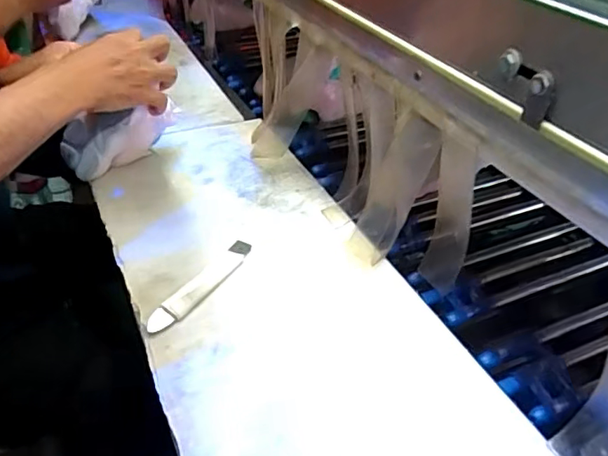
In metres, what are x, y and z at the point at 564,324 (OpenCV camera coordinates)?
(0.309, 0.115, 0.664)

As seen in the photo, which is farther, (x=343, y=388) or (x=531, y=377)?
(x=531, y=377)

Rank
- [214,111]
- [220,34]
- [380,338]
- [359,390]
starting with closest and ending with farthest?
1. [359,390]
2. [380,338]
3. [214,111]
4. [220,34]

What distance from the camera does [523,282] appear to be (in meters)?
0.72

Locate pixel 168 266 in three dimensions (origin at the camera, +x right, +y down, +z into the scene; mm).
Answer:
(-158, 44, 636)

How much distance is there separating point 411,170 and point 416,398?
0.776ft

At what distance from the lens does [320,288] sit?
2.029 ft

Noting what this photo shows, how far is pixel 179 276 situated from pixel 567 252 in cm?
51.9

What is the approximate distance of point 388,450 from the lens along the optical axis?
1.530ft

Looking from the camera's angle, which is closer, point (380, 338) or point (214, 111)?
point (380, 338)

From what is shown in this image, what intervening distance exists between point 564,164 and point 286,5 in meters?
0.51

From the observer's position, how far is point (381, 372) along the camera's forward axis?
0.53 m

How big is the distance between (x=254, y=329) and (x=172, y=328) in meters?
0.08

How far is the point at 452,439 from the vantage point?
48.0 centimetres

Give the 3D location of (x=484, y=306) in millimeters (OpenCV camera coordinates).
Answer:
(218, 95, 674)

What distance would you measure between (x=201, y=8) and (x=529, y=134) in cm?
120.1

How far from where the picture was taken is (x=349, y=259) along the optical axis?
0.66m

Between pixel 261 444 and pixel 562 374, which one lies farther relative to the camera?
pixel 562 374

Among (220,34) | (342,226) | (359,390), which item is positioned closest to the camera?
(359,390)

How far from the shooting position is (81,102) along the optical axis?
1.891ft

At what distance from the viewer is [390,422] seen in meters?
0.49

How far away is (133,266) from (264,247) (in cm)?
15.7

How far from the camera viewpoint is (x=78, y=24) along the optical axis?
1299mm
